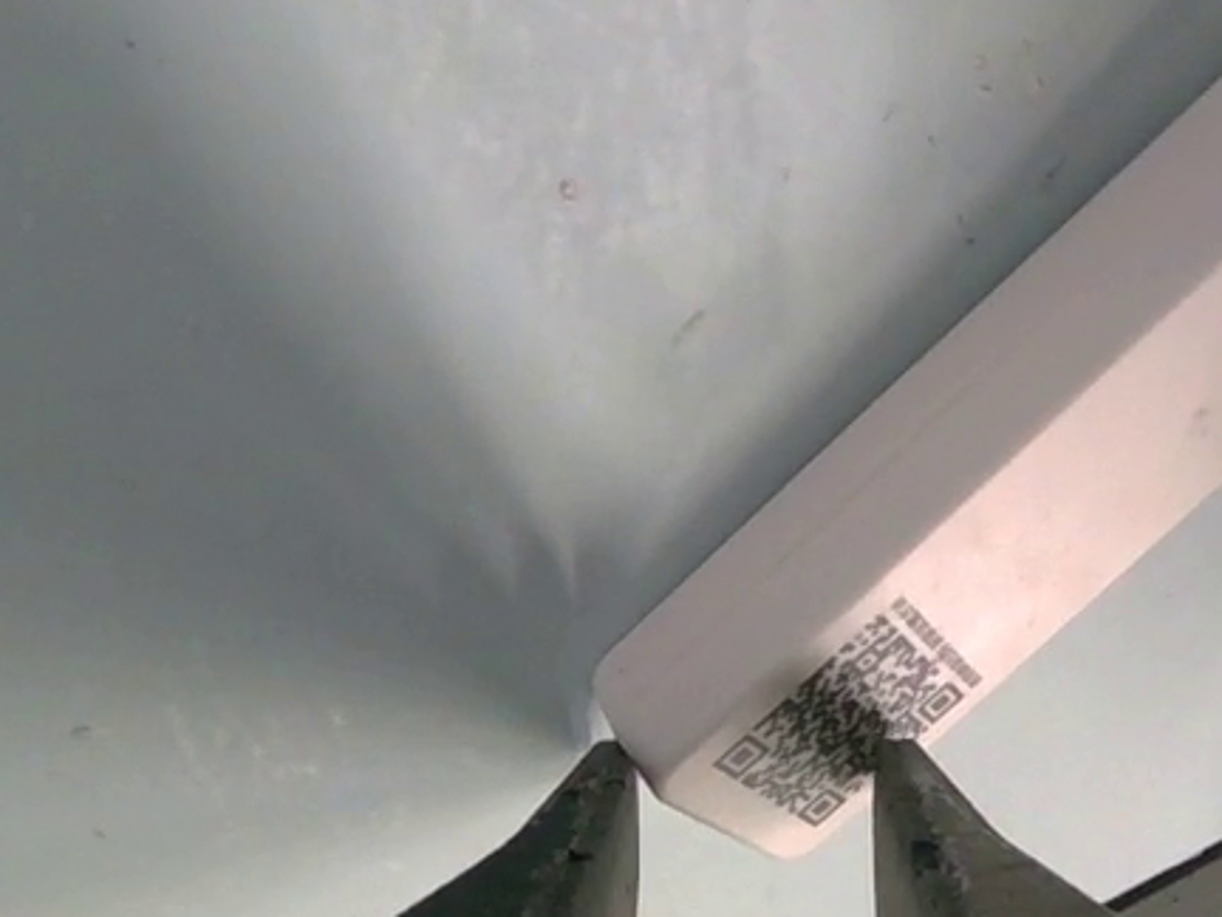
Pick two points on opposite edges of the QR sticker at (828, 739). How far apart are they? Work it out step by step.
True span ≈ 2.8 cm
Endpoints: (765, 797), (942, 637)
Apparent span = √((942 − 765)² + (797 − 637)²) = 239 px
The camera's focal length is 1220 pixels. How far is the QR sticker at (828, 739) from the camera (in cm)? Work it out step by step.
Depth = focal length × true span ÷ apparent span = 1220 × 2.8 ÷ 239 = 14.3 cm
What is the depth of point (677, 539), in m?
0.138
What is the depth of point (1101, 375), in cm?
12.7
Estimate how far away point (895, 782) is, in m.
0.126
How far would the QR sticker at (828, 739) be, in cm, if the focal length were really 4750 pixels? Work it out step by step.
Depth = focal length × true span ÷ apparent span = 4750 × 2.8 ÷ 239 = 55.6 cm
